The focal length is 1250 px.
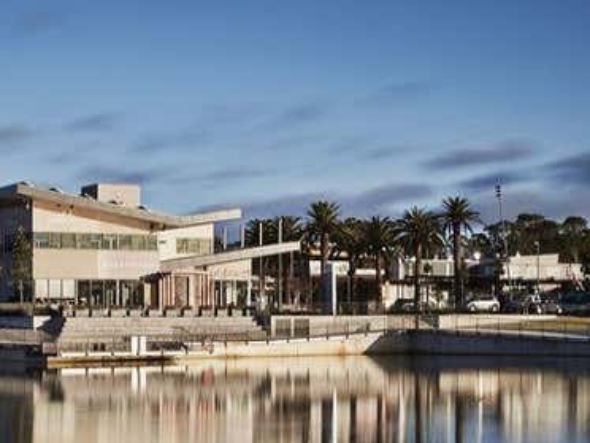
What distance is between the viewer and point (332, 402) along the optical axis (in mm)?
41315

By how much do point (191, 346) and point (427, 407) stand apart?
914 inches

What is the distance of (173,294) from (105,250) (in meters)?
5.07

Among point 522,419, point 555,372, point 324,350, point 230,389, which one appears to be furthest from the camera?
point 324,350

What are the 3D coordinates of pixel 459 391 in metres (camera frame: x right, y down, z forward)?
(6.09, 6.30, 46.55)

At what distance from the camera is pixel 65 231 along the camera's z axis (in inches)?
2819

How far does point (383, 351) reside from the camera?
69.7 meters

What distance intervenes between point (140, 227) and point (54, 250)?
5810mm

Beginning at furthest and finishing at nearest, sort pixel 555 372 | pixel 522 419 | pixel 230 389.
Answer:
pixel 555 372, pixel 230 389, pixel 522 419

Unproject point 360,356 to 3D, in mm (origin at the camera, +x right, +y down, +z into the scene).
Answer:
(3610, 7405, 68639)

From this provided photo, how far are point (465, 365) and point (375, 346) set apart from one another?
8.40 m

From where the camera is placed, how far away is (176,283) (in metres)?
75.0

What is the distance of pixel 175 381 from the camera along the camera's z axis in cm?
4968

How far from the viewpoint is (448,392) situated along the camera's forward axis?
45.9 m

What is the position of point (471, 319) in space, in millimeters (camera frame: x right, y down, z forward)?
(10157, 5665, 72318)

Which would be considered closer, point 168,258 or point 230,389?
point 230,389

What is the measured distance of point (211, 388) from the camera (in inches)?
1840

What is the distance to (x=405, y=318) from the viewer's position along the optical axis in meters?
72.0

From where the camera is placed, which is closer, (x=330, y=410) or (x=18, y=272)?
(x=330, y=410)

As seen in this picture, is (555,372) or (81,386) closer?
(81,386)

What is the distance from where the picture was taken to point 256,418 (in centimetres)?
3622

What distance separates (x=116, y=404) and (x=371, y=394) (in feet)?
31.2

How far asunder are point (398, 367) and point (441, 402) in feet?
60.4
